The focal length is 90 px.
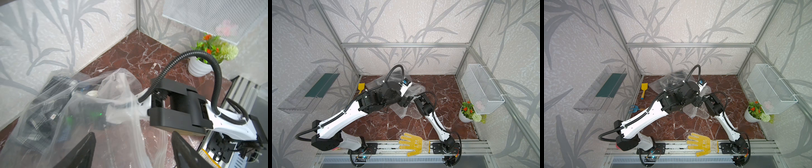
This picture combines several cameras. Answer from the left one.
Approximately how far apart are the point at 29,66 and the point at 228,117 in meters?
0.751

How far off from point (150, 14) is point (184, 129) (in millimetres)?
741

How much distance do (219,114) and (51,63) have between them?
0.706 metres

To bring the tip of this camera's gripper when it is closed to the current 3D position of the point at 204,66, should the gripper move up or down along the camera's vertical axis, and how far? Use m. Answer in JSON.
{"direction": "up", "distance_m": 0.124}

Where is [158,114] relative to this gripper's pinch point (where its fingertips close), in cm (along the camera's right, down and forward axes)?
(4.2, -0.1, 6.4)

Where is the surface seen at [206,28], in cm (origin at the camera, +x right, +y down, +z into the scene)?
(32.1, -22.3, 41.4)

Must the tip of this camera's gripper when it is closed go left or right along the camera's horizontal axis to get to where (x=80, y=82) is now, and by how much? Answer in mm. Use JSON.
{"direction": "left", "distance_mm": 293}

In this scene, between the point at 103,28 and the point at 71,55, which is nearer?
the point at 71,55

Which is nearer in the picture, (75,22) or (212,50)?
(212,50)

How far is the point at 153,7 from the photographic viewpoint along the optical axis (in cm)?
61.7

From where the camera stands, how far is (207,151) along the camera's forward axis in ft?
1.191

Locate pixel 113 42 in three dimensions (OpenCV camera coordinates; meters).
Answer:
(-0.153, -0.282, 0.702)

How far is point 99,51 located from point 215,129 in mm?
694

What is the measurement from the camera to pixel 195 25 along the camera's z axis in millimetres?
435

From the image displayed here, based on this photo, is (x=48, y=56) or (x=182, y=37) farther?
(x=182, y=37)

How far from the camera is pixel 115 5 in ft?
1.900

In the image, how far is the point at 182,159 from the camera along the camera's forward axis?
7.6cm

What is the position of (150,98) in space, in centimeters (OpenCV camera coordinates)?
(3.6, 3.1, 19.8)

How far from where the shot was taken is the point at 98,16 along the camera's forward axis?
540mm

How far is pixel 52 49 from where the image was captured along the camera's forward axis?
464 millimetres

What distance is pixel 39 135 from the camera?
402mm

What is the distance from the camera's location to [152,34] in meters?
0.769

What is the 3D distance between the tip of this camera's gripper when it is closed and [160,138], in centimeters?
36.2

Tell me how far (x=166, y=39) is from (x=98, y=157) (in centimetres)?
77.4

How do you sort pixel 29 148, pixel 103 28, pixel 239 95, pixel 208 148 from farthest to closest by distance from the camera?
pixel 103 28, pixel 239 95, pixel 29 148, pixel 208 148

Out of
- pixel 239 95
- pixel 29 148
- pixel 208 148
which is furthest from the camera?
pixel 239 95

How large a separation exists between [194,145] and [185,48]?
1.752 feet
